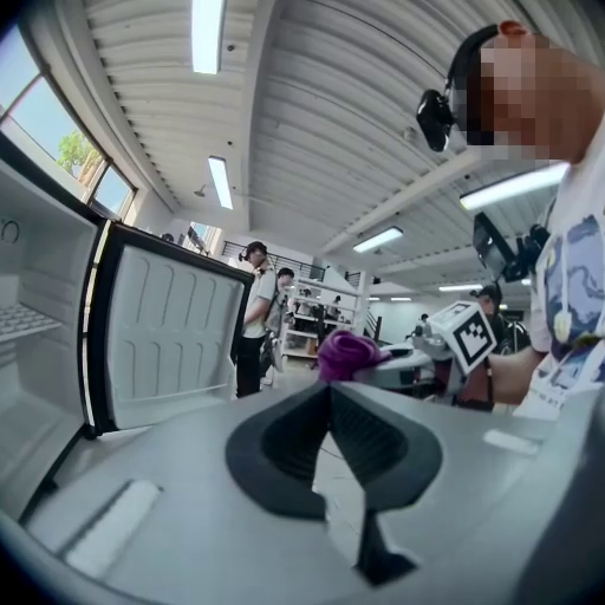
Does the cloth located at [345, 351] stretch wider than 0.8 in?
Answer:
Yes
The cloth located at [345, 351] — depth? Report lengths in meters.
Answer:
0.21 m
